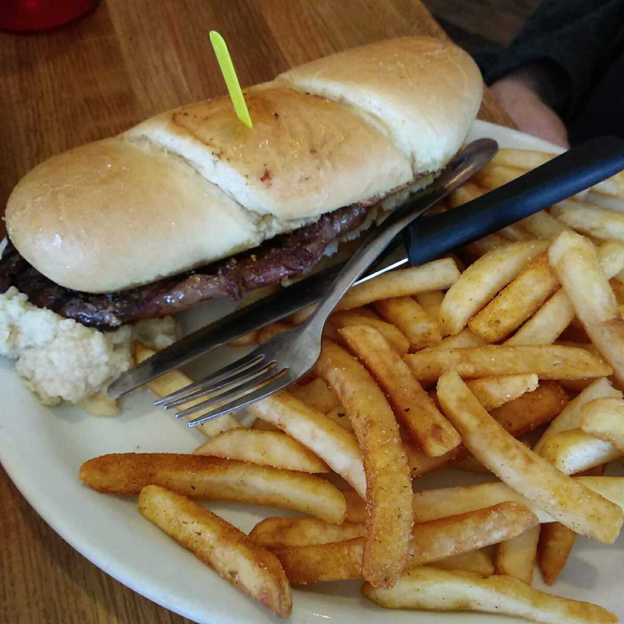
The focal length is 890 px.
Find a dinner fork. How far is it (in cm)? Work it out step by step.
Position in the image: (309, 335)
Opposite edges: (189, 425), (493, 141)
Apparent span = √((493 - 189)² + (425 - 141)²) = 416 px
Actual span ≈ 15.9 cm
Distance from the camera = focal length · actual span / apparent span = 890 · 15.9 / 416 = 34.0 cm
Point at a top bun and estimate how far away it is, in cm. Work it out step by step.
Position in the image: (242, 168)
Opposite edges: (17, 246), (478, 81)
Apparent span = √((478 - 17)² + (246 - 81)²) = 490 px
Actual span ≈ 19.9 cm
Distance from the camera = focal length · actual span / apparent span = 890 · 19.9 / 490 = 36.1 cm
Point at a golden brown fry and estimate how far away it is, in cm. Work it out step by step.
Position in the image: (214, 481)
Opposite edges: (83, 464), (344, 498)
Apparent span = √((344 - 83)² + (498 - 464)²) = 263 px
Actual span ≈ 9.0 cm
Distance from the camera = focal length · actual span / apparent span = 890 · 9.0 / 263 = 30.5 cm
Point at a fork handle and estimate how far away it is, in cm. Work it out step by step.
Position in the image: (400, 223)
Opposite edges: (306, 322), (488, 138)
Apparent span = √((488 - 306)² + (322 - 138)²) = 259 px
Actual span ≈ 11.4 cm
Distance from the camera = focal length · actual span / apparent span = 890 · 11.4 / 259 = 39.2 cm
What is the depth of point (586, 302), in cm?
32.5
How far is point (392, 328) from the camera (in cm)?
34.2
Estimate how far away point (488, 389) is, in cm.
31.0
